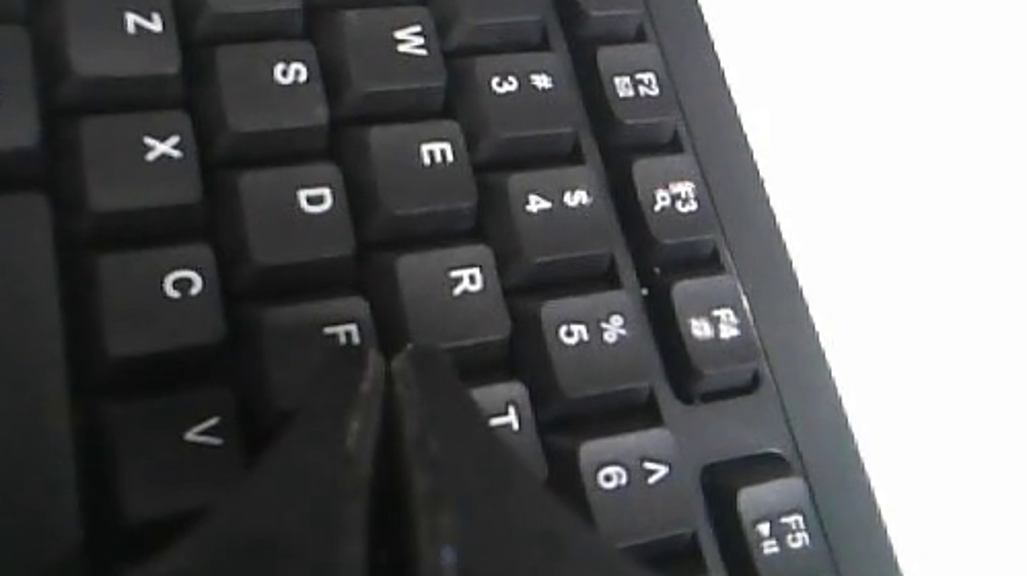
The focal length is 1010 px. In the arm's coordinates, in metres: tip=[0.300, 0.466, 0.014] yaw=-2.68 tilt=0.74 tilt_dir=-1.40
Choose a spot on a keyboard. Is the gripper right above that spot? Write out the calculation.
Keyboard: pixel (171, 68)
Going straight down, the gripper lands at: (377, 477)
Offset right in the picture ~ -0.029 m
Offset up in the picture ~ 0.052 m
Picture right, in the arm's axes = (cos(yaw), sin(yaw)) = (cos(-2.68), sin(-2.68)) = (-0.895, -0.445)
Picture up, in the arm's axes = (-sin(yaw), cos(yaw)) = (0.445, -0.895)
Move = offset right * picture right + offset up * picture up = -0.029 * (-0.895, -0.445) + 0.052 * (0.445, -0.895) = (0.049, -0.034) m
Goal = tip + move = (0.300, 0.466) + (0.049, -0.034) = (0.349, 0.432) m
Distance to move = sqrt(0.049**2 + (-0.034)**2) = 0.060 m
Lined up (within 0.02 m)? 0.060 >= 0.02, so no
